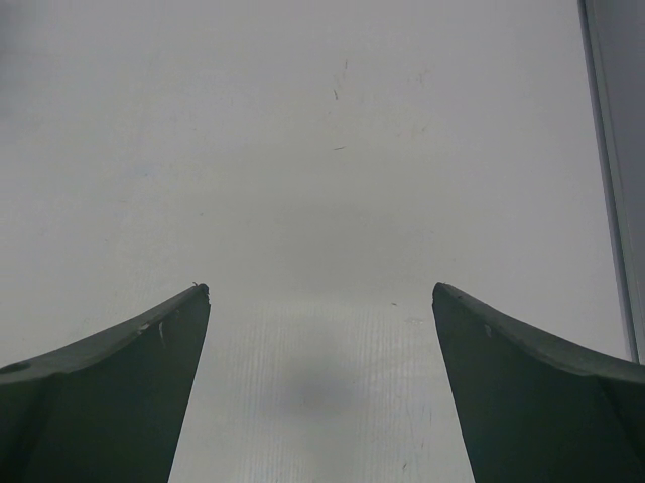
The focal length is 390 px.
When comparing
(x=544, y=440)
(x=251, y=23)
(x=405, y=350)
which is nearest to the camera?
(x=544, y=440)

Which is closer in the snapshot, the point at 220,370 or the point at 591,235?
the point at 220,370

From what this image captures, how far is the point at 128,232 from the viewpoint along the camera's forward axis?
1.285 ft

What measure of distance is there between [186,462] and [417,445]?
0.660ft

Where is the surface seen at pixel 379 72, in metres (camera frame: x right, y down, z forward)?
(0.064, -0.199, 0.448)

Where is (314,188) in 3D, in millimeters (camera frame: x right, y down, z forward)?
(-9, -60, 407)

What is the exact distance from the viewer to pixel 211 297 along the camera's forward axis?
37.5 centimetres

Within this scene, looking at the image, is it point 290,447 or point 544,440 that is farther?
point 290,447

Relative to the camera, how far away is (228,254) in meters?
0.387

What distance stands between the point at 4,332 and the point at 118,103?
259mm

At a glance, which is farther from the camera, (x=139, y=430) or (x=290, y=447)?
(x=290, y=447)

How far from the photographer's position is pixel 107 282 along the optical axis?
0.378 meters

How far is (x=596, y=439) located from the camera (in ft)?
0.201

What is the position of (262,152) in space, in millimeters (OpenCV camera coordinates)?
(-65, -101, 418)

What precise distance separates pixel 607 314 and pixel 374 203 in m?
0.250

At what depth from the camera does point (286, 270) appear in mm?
384

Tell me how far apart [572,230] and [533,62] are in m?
0.208

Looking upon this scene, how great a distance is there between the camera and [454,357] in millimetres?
128

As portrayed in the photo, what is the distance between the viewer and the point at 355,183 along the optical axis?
0.410m

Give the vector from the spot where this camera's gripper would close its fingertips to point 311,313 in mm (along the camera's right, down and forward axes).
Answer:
(-10, 45, 223)

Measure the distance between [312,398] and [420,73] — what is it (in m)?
0.370

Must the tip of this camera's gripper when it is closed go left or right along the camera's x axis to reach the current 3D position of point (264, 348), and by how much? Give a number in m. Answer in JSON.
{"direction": "left", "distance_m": 0.053}

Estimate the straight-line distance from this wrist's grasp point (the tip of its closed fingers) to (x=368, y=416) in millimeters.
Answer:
243

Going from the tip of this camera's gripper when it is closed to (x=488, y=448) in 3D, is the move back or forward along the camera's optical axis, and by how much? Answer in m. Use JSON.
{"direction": "back", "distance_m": 0.048}

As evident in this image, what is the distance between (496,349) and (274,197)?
33.0 cm

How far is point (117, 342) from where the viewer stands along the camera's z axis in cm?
8.9

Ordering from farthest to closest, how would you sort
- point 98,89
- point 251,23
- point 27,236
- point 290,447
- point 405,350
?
point 251,23, point 98,89, point 27,236, point 405,350, point 290,447
